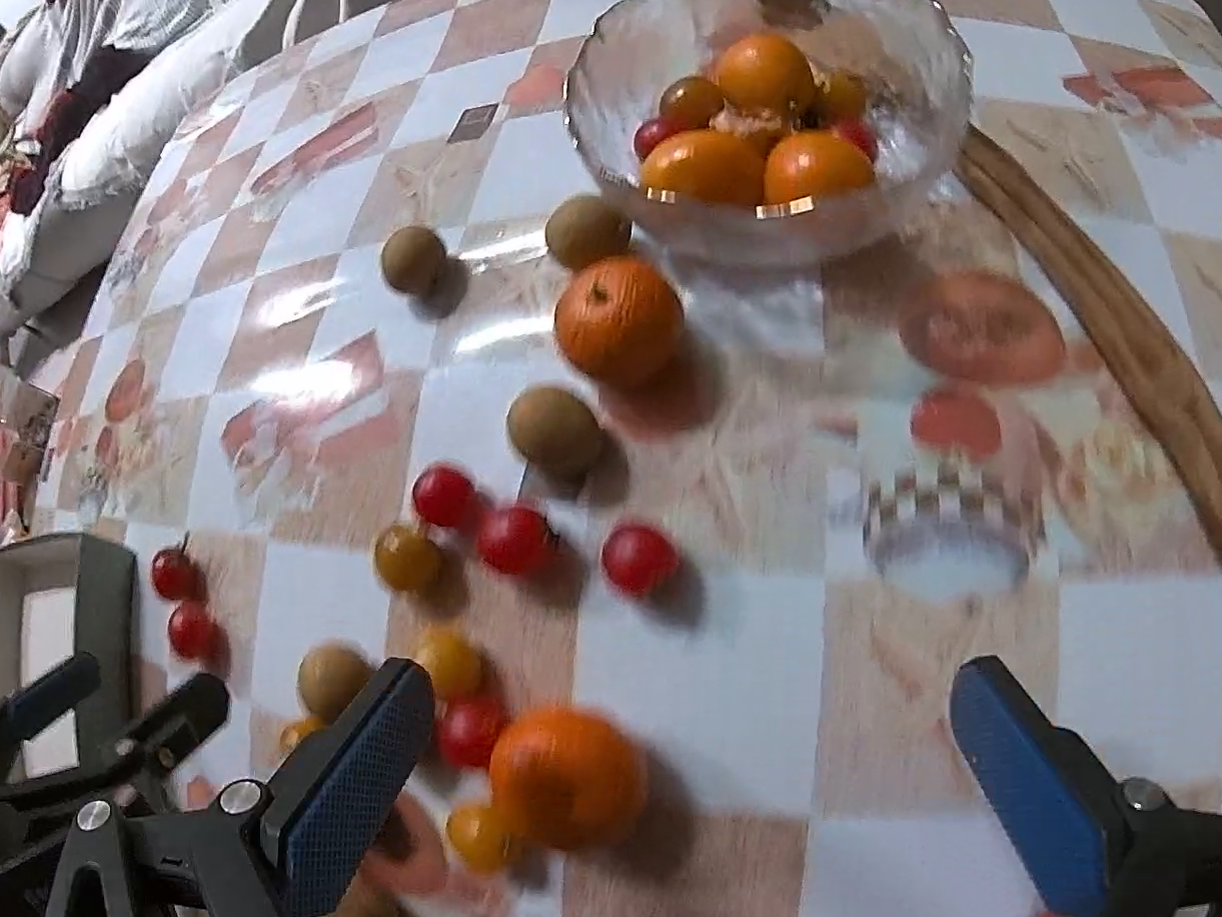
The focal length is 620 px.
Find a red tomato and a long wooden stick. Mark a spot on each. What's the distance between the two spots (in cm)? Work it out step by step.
Red tomato: at (641, 558), depth ≈ 15.2 cm
Long wooden stick: at (1157, 377), depth ≈ 14.2 cm
Offset in the image plane ≈ 15.9 cm
Depth offset = 15.2 - 14.2 = 1.0 cm
Distance = √(offset in the image plane² + depth offset²) = √(15.9² + 1.0²) = 15.9 cm
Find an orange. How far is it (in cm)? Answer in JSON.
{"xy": [813, 164], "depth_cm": 15.2}
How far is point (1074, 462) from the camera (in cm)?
15.2
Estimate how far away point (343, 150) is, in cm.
25.2
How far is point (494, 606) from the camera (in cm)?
17.1
